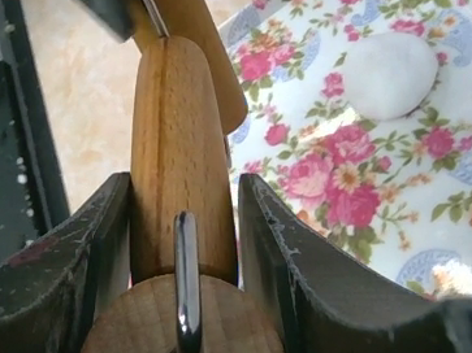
- The wooden roller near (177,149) is where the dough ball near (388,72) has to end up. Which way does it move, left or right?
= left
- Does the dough ball lie farther from the camera than the wooden roller, or closer to it?
= farther
- Based on the photo, is the dough ball narrow enough to grip with fingers that open to 11 centimetres? (Y/N)
= Y
